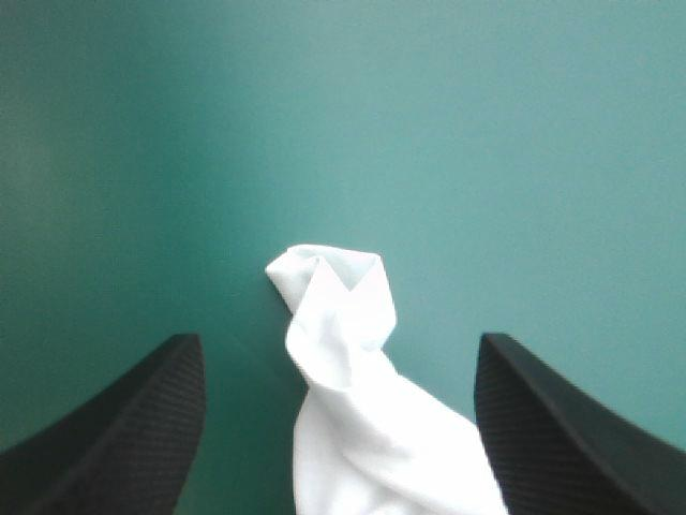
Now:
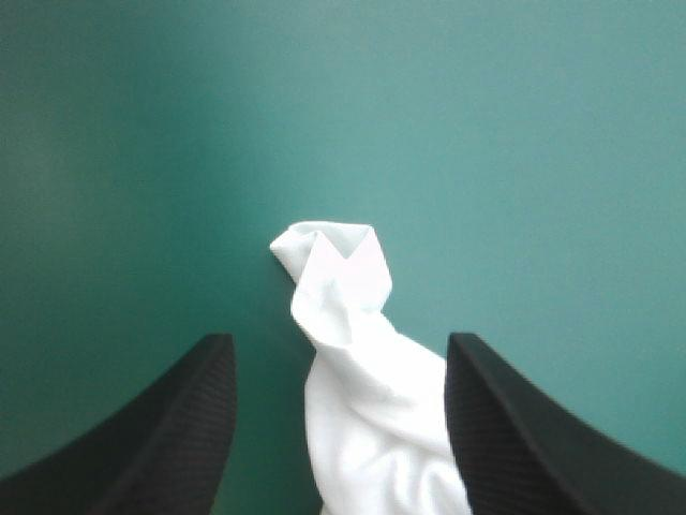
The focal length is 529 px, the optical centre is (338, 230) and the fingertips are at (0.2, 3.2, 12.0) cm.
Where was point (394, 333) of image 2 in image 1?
[396, 375]
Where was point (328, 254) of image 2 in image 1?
[330, 283]
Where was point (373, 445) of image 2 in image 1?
[366, 499]
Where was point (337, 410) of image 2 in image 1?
[328, 457]
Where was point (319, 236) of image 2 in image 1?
[321, 262]
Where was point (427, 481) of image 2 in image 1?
out of view
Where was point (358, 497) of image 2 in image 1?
out of view
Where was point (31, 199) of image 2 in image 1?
[11, 195]
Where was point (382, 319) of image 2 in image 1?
[382, 358]
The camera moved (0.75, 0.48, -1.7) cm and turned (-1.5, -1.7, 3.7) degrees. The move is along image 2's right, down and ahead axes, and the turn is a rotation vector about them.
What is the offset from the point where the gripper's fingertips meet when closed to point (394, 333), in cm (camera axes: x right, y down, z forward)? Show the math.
Same point in image 1: (396, 375)
Lens distortion: small
Without the rotation = (396, 375) rotated by (1.5, 1.7, -3.7) degrees = (420, 356)
Disparity in x = 420 - 394 = 26 px
Pixels from centre = 420 - 338 = 82 px
Depth = (focal length * move right - pixels from centre * move ahead) / disparity = (529 * 0.75 - 82 * (-1.7)) / 26 = (396.75 - (-139.4)) / 26 = 536.15 / 26 = 20.6 cm
Right of the camera = (x - centre x) * depth / focal length = (394 - 338) * 20.6 / 529 = 2.2 cm
Down from the camera = (y - centre y) * depth / focal length = (333 - 230) * 20.6 / 529 = 4.0 cm
From the fingertips = (right, down, depth) - fingertips = (2.2, 4.0, 20.6) - (0.2, 3.2, 12.0) = (2.0, 0.8, 8.6) cm
Would closing now pinch that exact spot? no
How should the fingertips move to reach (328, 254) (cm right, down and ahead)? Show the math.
Same point in image 1: (330, 283)
Lens distortion: small
Without the rotation = (330, 283) rotated by (1.5, 1.7, -3.7) degrees = (349, 269)
Disparity in x = 349 - 328 = 21 px
Pixels from centre = 349 - 338 = 11 px
Depth = (focal length * move right - pixels from centre * move ahead) / disparity = (529 * 0.75 - 11 * (-1.7)) / 21 = (396.75 - (-18.7)) / 21 = 415.45 / 21 = 19.8 cm
Right of the camera = (x - centre x) * depth / focal length = (328 - 338) * 19.8 / 529 = -0.4 cm
Down from the camera = (y - centre y) * depth / focal length = (254 - 230) * 19.8 / 529 = 0.9 cm
From the fingertips = (right, down, depth) - fingertips = (-0.4, 0.9, 19.8) - (0.2, 3.2, 12.0) = (-0.6, -2.3, 7.8) cm
Would closing now pinch that exact spot? no
